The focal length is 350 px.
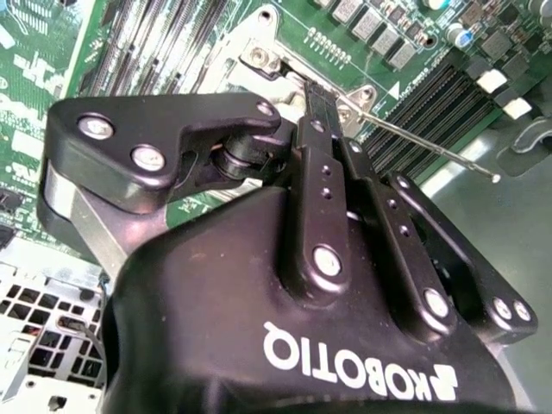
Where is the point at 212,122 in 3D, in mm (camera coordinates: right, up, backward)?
(-16, 21, -87)

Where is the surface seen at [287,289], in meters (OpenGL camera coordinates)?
(0.002, -0.015, -0.061)

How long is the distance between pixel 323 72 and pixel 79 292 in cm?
25.1

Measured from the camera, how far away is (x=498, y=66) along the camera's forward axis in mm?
148

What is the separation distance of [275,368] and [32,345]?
0.252m

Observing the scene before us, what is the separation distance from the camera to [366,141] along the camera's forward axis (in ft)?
0.565

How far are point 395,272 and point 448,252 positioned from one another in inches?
1.28

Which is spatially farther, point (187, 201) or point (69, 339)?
point (69, 339)

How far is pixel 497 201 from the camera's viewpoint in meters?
0.158

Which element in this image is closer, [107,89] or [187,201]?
[107,89]

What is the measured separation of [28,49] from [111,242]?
12.7 cm

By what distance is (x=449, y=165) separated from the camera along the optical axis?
18.3cm

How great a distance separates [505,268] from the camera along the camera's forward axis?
0.142m

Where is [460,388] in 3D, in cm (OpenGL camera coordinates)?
(3.4, -3.4, -6.3)

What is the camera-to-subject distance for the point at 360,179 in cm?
9.6

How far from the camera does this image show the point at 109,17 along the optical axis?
0.411 ft

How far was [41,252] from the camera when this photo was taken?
0.736 ft

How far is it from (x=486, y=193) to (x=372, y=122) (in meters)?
0.065

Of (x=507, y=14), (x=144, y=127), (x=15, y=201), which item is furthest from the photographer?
(x=15, y=201)

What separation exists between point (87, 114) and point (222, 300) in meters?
0.047

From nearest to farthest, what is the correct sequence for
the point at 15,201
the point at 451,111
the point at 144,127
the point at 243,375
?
the point at 243,375 < the point at 144,127 < the point at 451,111 < the point at 15,201

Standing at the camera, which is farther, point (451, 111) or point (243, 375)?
point (451, 111)

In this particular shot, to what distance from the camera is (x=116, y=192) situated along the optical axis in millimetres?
66
